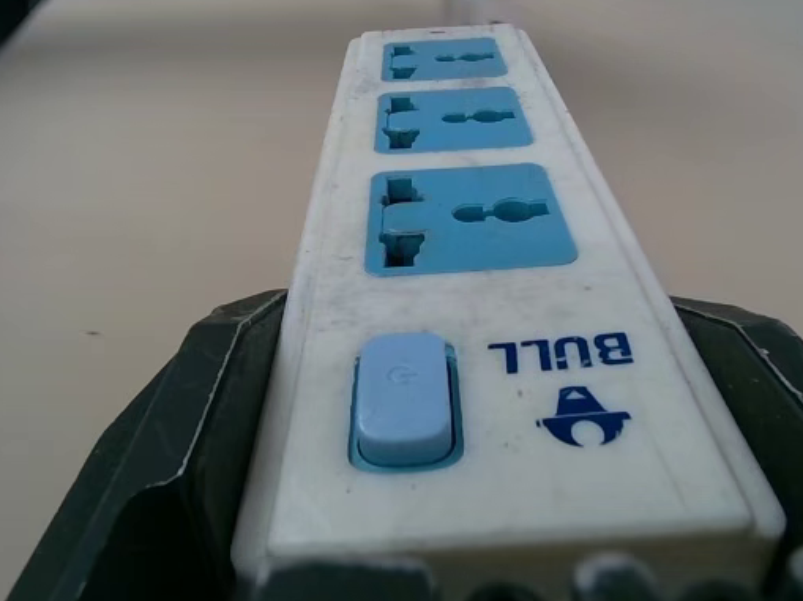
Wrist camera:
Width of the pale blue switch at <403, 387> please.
1.0 centimeters

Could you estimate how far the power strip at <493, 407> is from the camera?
7.0 centimeters

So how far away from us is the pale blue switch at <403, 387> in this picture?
6.9 centimeters

